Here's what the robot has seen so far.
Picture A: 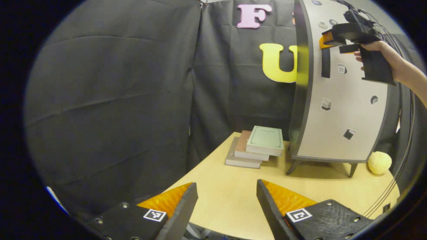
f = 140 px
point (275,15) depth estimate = 692 mm.
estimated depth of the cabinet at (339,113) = 334 mm.
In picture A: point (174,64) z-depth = 825 mm.
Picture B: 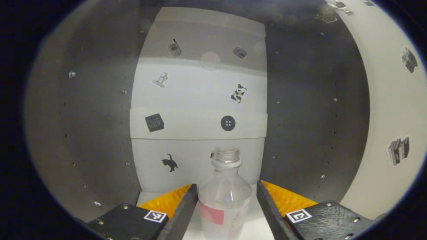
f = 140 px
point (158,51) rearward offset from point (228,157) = 167 mm.
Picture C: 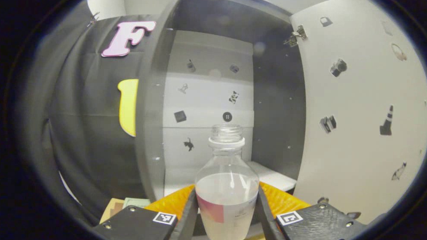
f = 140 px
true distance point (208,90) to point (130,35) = 694 mm.
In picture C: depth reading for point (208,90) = 516 mm.
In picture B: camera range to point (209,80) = 333 mm.
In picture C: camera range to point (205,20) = 376 mm.
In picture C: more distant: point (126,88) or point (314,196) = Point (126,88).
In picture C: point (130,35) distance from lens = 576 mm.
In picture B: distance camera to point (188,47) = 314 mm.
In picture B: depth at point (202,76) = 328 mm.
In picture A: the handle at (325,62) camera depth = 303 mm.
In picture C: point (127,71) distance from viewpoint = 581 mm.
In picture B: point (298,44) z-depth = 238 mm.
